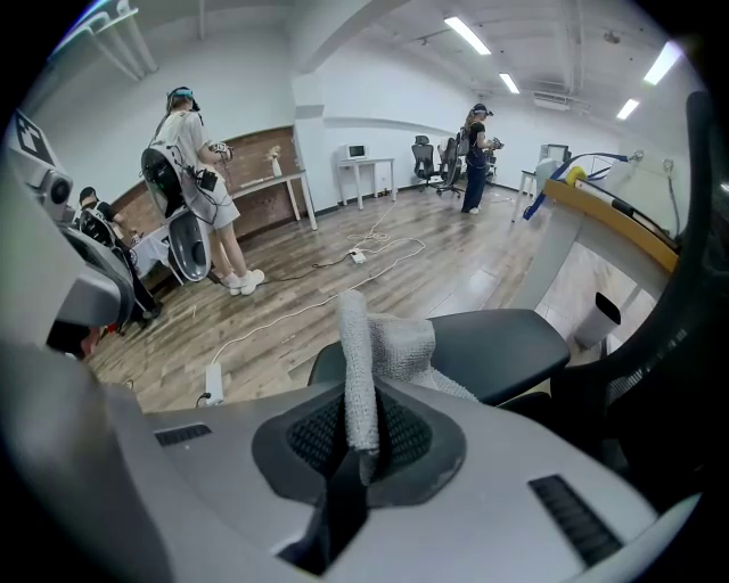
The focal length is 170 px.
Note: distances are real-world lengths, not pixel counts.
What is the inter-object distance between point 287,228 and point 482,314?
2.678 metres

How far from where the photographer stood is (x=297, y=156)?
1994mm

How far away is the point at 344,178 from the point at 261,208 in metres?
1.410

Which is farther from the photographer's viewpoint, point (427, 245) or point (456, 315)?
point (427, 245)

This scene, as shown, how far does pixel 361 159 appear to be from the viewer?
7.238 feet

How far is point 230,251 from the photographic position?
1002 mm

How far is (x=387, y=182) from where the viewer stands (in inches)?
121.24

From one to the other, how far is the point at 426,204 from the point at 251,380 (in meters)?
3.127

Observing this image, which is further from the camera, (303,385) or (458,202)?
(458,202)

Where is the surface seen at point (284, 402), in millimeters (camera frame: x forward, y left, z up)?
(68, 38, -50)

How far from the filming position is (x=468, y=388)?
102 millimetres

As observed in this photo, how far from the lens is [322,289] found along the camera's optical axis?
1196 mm

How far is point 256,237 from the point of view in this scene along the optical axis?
2213 millimetres

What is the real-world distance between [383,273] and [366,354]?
1.188 m

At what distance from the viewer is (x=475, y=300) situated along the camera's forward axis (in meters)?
0.977

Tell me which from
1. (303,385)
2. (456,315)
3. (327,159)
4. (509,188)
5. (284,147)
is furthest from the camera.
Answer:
(509,188)

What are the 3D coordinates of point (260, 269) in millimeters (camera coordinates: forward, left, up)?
(1528, 1051, 251)
